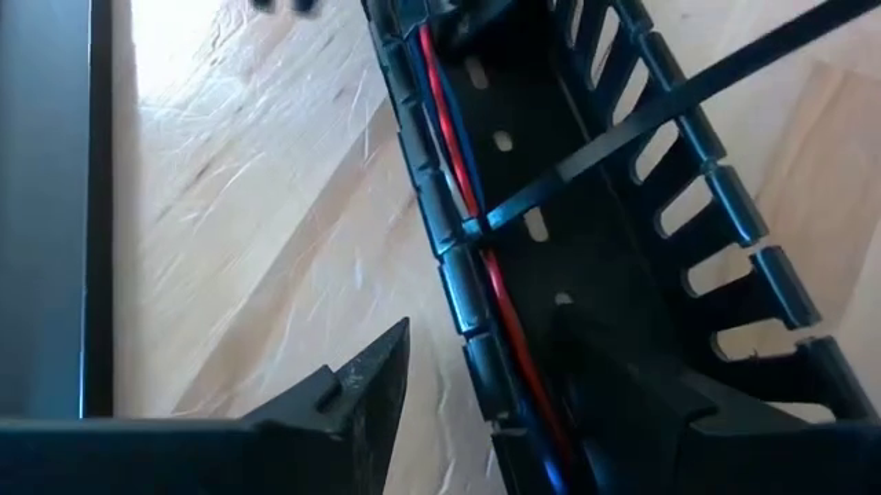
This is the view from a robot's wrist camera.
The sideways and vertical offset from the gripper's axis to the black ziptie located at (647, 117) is 0.027 m to the right and 0.051 m up.
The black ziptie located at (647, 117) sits 0.080 m from the camera.
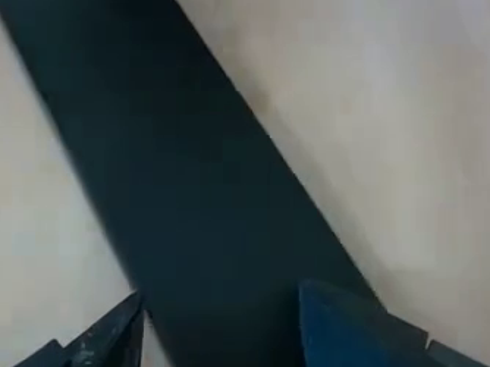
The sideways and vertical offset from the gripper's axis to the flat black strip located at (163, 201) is 0.014 m to the left and 0.017 m up.
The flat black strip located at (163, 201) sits 0.125 m from the camera.
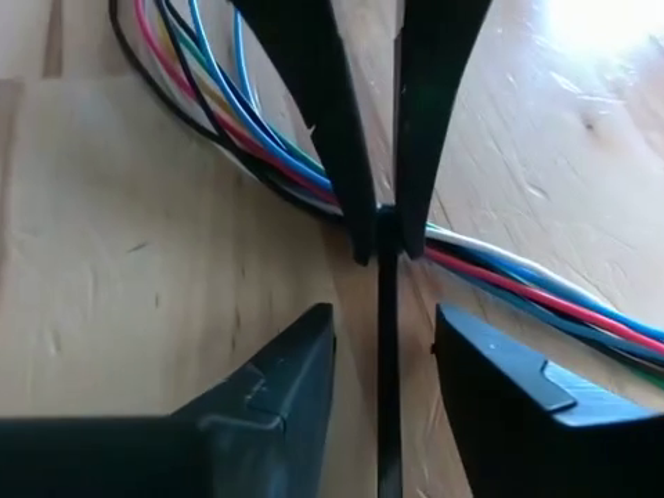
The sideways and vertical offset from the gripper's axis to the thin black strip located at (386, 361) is 0.001 m to the left and 0.008 m down.
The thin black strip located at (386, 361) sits 0.110 m from the camera.
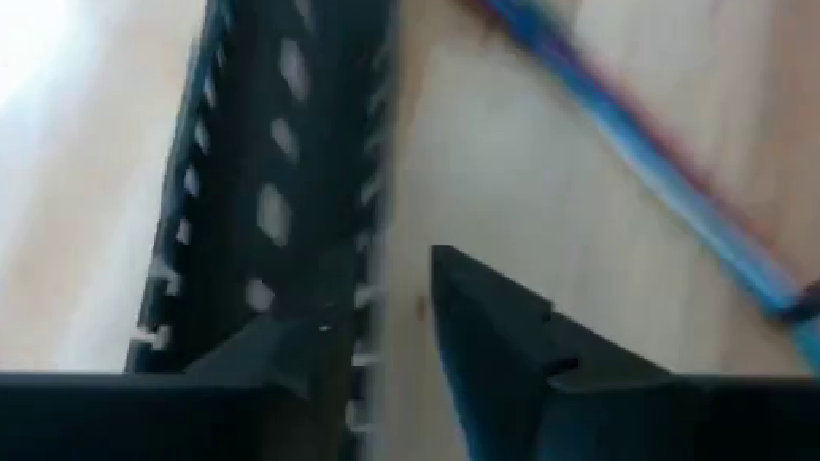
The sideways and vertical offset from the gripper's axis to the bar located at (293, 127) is 0.026 m to the left and 0.014 m up.
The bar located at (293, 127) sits 0.166 m from the camera.
